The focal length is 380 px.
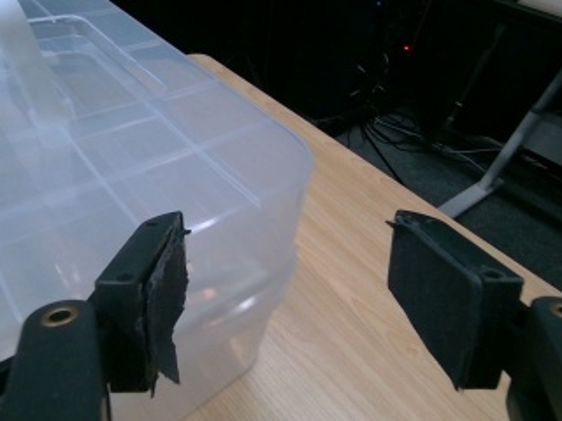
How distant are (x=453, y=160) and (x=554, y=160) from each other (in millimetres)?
418

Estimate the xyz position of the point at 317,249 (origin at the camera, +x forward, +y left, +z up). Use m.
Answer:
(0.377, -0.034, -0.039)

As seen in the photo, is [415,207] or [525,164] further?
[525,164]

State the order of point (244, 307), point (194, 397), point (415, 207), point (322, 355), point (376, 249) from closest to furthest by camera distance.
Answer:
point (244, 307), point (194, 397), point (322, 355), point (376, 249), point (415, 207)

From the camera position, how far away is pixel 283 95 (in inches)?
68.27

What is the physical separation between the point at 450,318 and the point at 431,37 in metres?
2.03

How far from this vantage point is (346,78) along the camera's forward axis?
1633mm

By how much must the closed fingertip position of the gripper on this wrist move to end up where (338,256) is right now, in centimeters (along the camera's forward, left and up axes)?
(26.3, -5.3, -3.9)

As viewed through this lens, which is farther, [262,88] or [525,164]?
[525,164]

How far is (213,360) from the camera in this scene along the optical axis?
0.23 metres

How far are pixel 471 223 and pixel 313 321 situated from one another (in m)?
1.36

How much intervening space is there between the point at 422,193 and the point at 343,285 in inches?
52.94

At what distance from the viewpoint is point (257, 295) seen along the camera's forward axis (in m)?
0.20

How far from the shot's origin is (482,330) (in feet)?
0.23

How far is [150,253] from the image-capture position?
0.248ft

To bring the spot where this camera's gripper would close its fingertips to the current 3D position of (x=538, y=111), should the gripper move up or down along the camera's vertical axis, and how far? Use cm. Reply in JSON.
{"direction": "up", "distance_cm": 35.3}

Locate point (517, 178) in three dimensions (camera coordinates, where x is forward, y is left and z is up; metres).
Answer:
(1.771, -1.051, 0.145)

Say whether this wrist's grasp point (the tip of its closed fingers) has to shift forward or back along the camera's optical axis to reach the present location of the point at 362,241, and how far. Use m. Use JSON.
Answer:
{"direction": "forward", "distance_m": 0.283}

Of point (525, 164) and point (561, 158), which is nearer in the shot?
point (561, 158)

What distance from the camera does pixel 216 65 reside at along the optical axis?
646 millimetres

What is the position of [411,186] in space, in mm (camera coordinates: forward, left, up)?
(1610, -535, 98)

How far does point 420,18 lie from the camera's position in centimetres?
183.0

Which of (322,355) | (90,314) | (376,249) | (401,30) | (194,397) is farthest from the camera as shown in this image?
(401,30)

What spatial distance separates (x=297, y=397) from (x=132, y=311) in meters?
0.24

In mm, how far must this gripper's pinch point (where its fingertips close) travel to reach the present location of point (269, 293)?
105

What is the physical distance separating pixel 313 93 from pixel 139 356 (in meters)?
1.76

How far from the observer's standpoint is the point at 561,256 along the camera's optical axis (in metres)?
1.43
